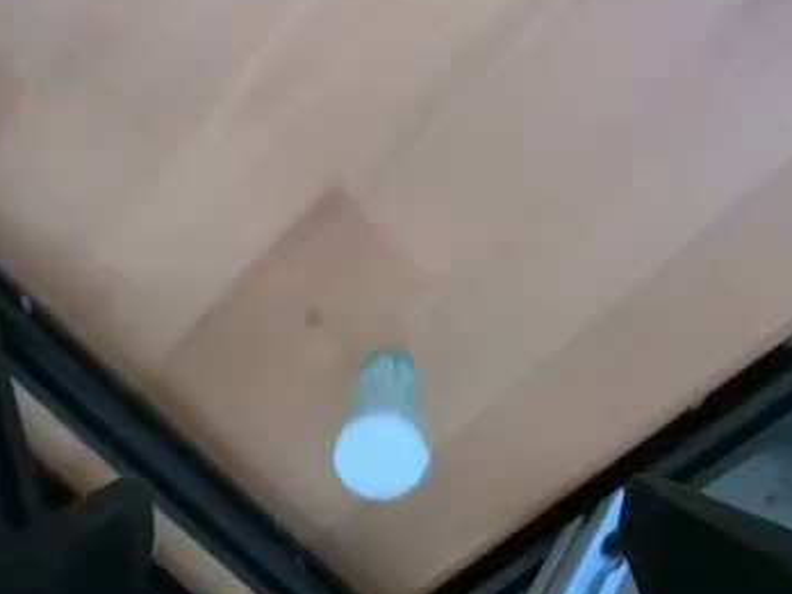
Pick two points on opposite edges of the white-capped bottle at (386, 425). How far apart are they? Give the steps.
True size ~ 2.3 cm
Endpoints: (342, 425), (424, 425)
Size in pixels = 424 - 342 = 82 px
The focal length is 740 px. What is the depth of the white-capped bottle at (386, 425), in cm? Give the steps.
Depth = focal length * true size / size in pixels = 740 * 2.3 / 82 = 20.8 cm
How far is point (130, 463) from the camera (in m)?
0.271
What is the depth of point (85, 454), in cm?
29.2
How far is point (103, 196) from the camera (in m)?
0.256
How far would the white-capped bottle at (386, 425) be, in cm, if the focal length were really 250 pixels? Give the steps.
Depth = focal length * true size / size in pixels = 250 * 2.3 / 82 = 7.0 cm
